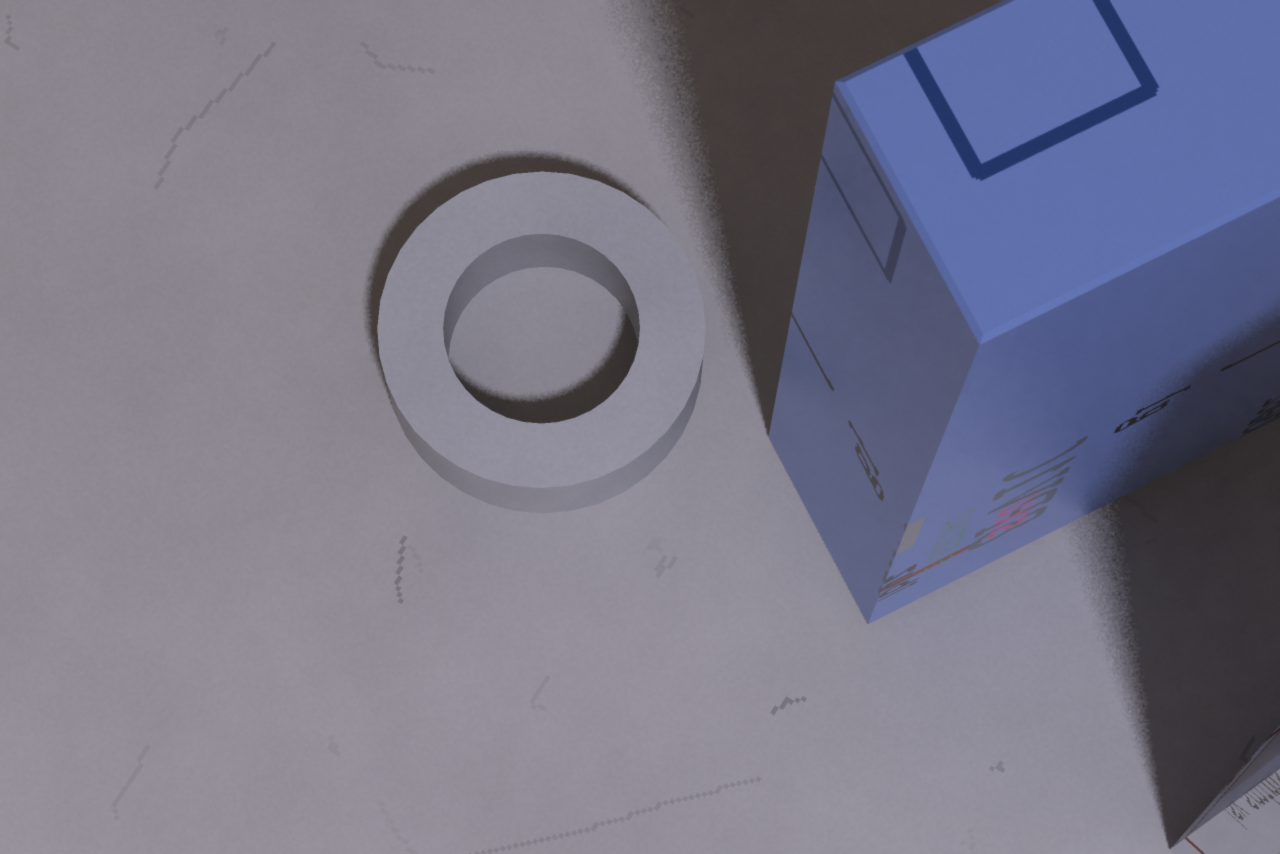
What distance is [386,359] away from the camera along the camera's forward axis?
0.547 meters

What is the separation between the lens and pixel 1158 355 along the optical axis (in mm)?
450

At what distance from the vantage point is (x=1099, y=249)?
1.270 ft

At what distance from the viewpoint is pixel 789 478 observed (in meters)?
0.562

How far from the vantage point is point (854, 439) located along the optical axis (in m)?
0.488

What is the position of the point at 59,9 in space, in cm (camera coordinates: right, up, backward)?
(-10.0, 7.2, -58.1)

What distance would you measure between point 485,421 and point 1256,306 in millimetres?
143

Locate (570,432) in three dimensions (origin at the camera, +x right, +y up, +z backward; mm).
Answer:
(-11, -1, -544)

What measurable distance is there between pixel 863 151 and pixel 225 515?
196 millimetres

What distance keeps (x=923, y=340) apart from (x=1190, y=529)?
0.161 metres

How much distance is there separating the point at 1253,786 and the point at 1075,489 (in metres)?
0.067

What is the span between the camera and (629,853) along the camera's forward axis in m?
0.547

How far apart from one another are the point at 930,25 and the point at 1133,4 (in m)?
0.188

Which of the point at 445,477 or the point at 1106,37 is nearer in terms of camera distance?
the point at 1106,37

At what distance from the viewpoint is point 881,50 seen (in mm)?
580

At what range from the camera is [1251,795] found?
47.9 cm

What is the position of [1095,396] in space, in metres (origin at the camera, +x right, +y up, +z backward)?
(0.062, 0.004, -0.456)

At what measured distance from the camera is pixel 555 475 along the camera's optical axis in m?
0.542

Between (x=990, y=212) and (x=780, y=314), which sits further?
(x=780, y=314)

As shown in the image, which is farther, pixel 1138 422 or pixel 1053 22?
pixel 1138 422

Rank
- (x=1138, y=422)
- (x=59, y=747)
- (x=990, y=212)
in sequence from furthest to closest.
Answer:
(x=59, y=747), (x=1138, y=422), (x=990, y=212)

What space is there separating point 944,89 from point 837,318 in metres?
0.071

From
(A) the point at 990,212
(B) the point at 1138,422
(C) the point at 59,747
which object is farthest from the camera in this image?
(C) the point at 59,747
